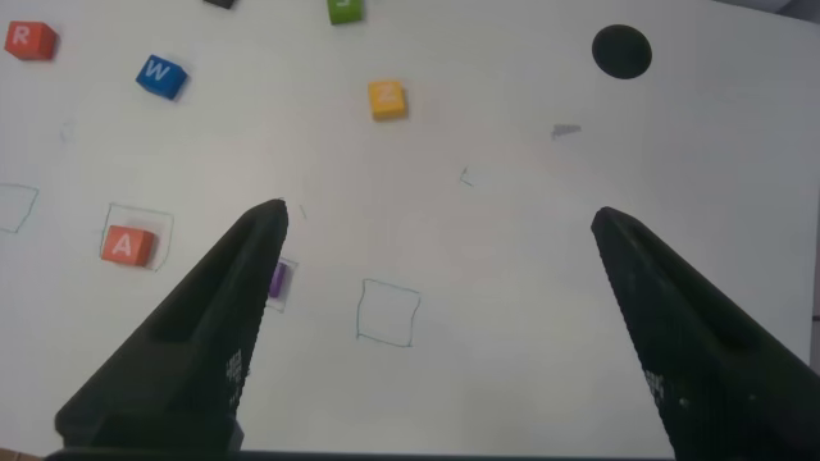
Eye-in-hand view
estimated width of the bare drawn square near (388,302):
4.8 cm
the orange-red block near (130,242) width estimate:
3.6 cm
